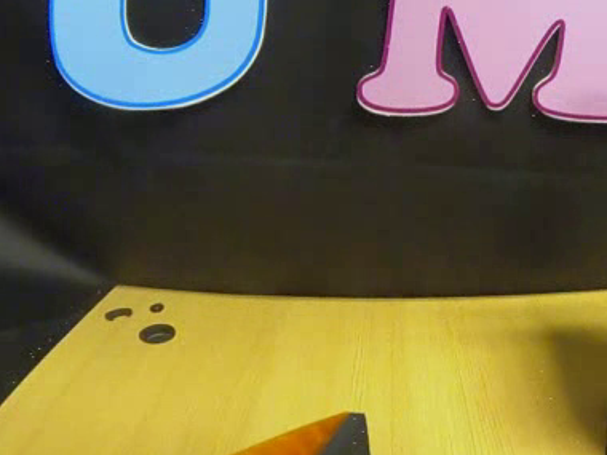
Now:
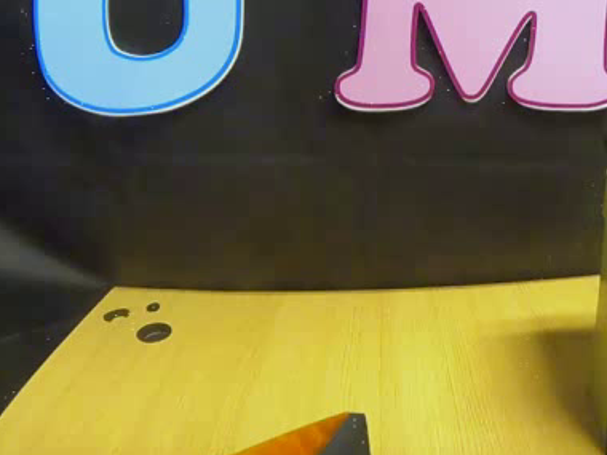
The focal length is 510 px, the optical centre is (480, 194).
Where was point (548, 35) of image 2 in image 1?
[575, 45]
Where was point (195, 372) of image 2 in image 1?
[199, 375]
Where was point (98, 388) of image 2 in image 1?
[98, 388]
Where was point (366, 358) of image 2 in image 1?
[376, 366]
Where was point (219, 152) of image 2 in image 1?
[234, 151]
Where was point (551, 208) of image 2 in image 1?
[571, 220]
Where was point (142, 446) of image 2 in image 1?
[143, 447]
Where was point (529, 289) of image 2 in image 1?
[544, 302]
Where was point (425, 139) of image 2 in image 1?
[446, 146]
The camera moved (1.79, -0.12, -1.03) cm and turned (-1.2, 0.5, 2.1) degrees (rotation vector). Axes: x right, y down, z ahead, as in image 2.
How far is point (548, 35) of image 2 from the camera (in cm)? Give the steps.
Match in image 1: (575, 45)
Lens distortion: too large to triangulate
Depth ≈ 57.1 cm
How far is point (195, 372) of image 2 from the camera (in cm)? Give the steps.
Match in image 1: (199, 375)
Lens distortion: too large to triangulate
Depth ≈ 51.4 cm
